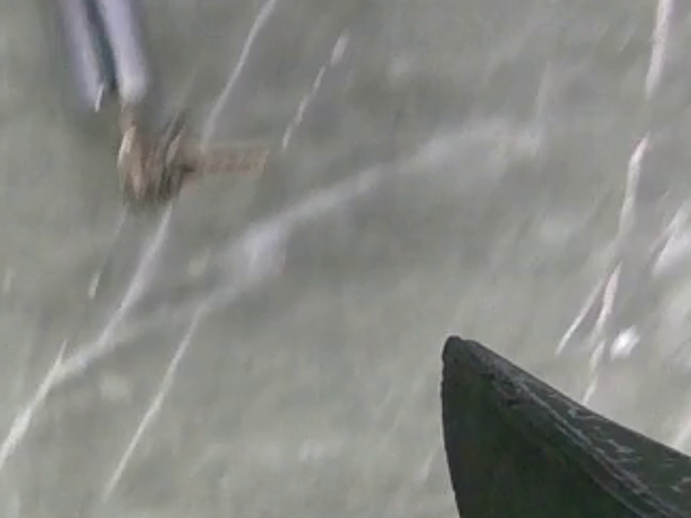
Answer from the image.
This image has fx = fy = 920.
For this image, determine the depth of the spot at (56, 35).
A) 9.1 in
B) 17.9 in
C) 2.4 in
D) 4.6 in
A
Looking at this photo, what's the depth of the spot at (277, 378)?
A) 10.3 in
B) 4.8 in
A
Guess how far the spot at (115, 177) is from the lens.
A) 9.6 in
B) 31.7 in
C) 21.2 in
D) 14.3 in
A
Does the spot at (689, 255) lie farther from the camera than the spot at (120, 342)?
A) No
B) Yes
B
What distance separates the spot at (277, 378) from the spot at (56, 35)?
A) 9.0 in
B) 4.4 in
B
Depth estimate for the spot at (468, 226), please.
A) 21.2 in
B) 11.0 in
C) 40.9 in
B
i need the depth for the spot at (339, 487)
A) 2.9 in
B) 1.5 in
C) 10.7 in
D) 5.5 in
C
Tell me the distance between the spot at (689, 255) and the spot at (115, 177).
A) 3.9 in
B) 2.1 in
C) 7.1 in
C
